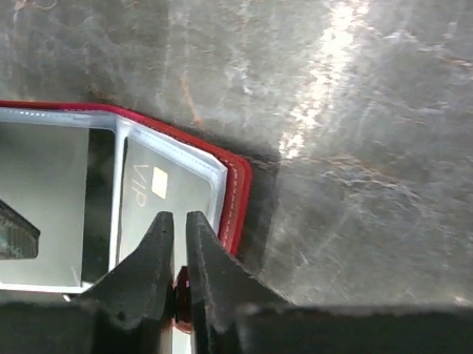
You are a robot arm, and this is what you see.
Q: Which way would you flick the dark-faced credit card @ column 161, row 187, right or left from the camera's view, to widen its gap to the wallet @ column 90, row 166?
A: right
Q: If this image were shown on a transparent display and viewed from its back, is the wallet @ column 90, row 166 to the right or left of the dark-faced credit card @ column 161, row 187?
A: right
